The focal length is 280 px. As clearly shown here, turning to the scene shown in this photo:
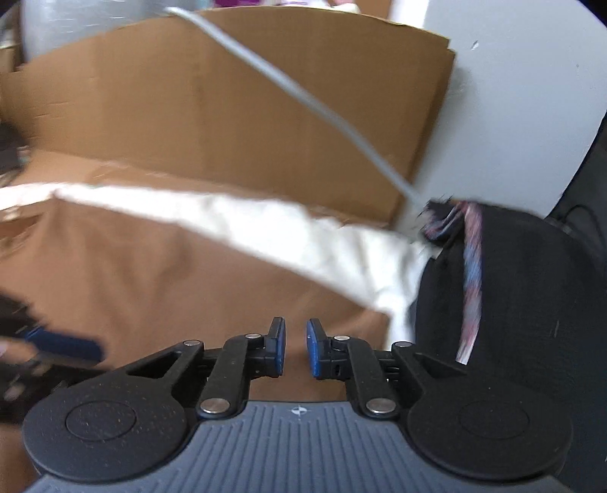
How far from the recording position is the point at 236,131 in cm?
26.8

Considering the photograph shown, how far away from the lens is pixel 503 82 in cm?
17.0

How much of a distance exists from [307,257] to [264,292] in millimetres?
48

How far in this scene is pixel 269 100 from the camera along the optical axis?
23.3 cm

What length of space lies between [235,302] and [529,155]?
1.045ft

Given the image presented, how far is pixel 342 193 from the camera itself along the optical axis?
288 millimetres

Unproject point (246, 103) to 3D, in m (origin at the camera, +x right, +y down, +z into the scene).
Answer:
(-0.055, -0.151, 0.241)

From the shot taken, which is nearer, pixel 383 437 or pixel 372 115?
pixel 383 437

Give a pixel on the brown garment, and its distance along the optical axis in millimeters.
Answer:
(152, 284), 194 millimeters

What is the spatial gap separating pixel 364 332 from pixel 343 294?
0.036 meters

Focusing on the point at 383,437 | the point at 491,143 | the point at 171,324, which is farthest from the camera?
the point at 491,143

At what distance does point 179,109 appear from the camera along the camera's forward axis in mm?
264

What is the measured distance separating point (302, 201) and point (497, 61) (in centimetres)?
25.5

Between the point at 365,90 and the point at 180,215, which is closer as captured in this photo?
the point at 365,90

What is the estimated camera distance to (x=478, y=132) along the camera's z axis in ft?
0.704

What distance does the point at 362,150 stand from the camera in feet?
0.802

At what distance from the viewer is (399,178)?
25.4 cm

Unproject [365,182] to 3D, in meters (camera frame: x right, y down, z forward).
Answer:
(0.063, -0.076, 0.271)
